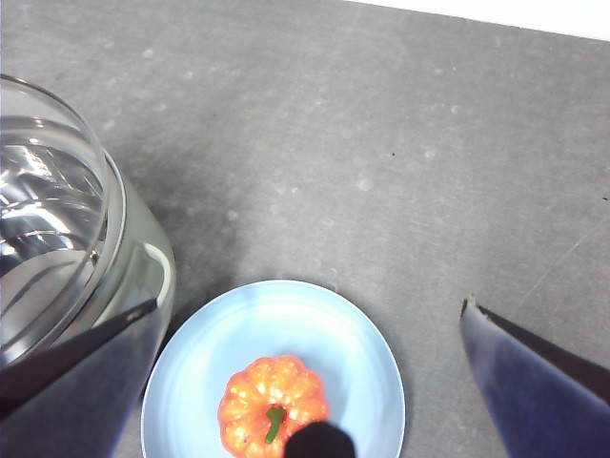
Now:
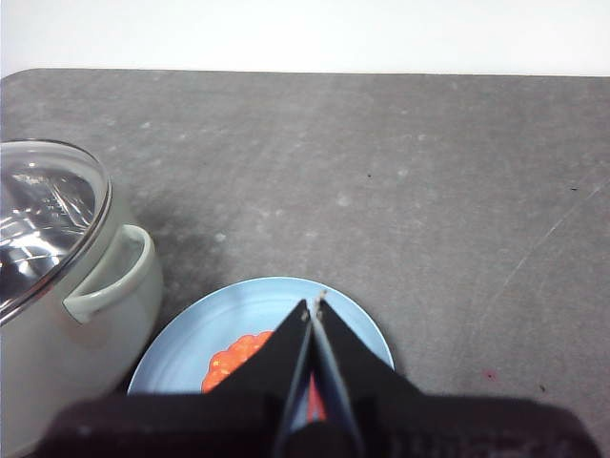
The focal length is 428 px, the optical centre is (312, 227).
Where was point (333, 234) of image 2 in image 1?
[350, 224]
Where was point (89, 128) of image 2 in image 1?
[83, 49]
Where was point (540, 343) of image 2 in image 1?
hidden
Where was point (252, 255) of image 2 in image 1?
[265, 241]
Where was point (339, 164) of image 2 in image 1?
[362, 135]
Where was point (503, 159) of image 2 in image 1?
[538, 151]
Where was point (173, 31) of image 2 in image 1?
out of view
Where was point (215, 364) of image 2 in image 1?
[233, 391]
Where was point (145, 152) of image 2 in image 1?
[148, 91]
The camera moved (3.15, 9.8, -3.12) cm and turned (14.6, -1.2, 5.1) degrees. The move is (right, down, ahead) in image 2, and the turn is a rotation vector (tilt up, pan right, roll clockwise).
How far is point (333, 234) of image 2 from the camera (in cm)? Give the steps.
In image 1: (350, 224)
Lens distortion: small
Without the rotation = (350, 224) rotated by (-14.6, 1.2, -5.1) degrees = (365, 331)
Parallax in y = 331 - 234 = 97 px
Pixels from centre = 331 - 227 = 104 px
Depth = (focal length * move down - pixels from centre * move ahead) / parallax = (428 * 9.8 - 104 * (-3.12)) / 97 = (4194.4 - (-324.48)) / 97 = 4518.88 / 97 = 46.6 cm
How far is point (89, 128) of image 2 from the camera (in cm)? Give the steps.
In image 1: (83, 49)
Lens distortion: small
Without the rotation = (83, 49) rotated by (-14.6, 1.2, -5.1) degrees = (99, 187)
Parallax in y = 187 - 128 = 59 px
Pixels from centre = 187 - 227 = -40 px
Depth = (focal length * move down - pixels from centre * move ahead) / parallax = (428 * 9.8 - (-40) * (-3.12)) / 59 = (4194.4 - 124.8) / 59 = 4069.6 / 59 = 69.0 cm
